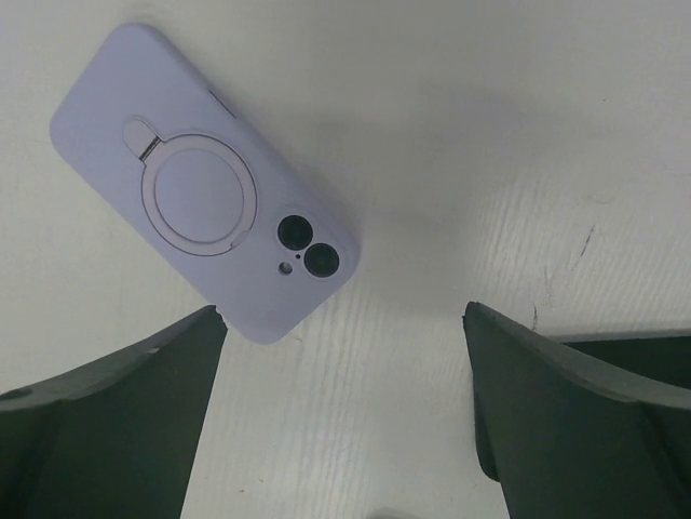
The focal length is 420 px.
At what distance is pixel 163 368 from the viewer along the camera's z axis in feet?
0.336

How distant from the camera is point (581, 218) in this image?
0.609ft

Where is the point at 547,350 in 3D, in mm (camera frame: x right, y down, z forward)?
(48, 20, 99)

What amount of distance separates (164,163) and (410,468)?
0.208 m

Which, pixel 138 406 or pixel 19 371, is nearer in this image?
pixel 138 406

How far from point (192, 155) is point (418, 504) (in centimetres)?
22.7

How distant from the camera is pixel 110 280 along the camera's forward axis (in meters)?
0.227

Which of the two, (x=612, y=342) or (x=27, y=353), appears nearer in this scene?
(x=612, y=342)

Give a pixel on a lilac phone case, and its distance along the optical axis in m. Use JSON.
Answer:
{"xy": [200, 178], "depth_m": 0.199}

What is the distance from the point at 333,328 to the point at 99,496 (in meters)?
0.146

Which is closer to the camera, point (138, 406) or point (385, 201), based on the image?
point (138, 406)

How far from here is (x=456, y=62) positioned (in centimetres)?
17.4

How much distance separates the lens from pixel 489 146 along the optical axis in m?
0.182

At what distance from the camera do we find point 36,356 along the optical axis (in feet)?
0.817

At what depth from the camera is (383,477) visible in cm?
24.2

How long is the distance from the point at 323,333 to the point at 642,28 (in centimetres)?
18.9

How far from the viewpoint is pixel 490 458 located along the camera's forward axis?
8.82 inches

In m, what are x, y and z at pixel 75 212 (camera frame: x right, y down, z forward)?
(-0.142, -0.028, 0.218)

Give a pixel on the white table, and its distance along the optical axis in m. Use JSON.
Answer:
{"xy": [486, 162], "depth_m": 0.184}
